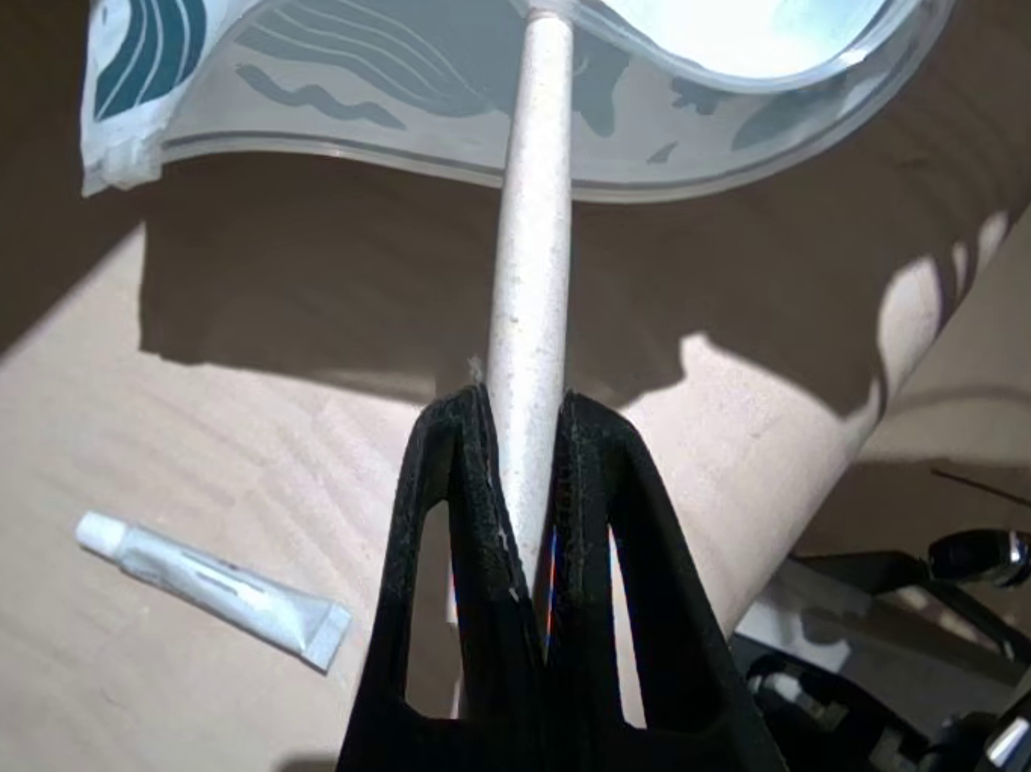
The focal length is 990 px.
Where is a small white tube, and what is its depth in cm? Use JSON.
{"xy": [213, 591], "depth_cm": 25.0}
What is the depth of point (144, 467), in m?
0.267
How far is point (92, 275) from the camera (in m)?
0.282
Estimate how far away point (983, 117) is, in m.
0.323
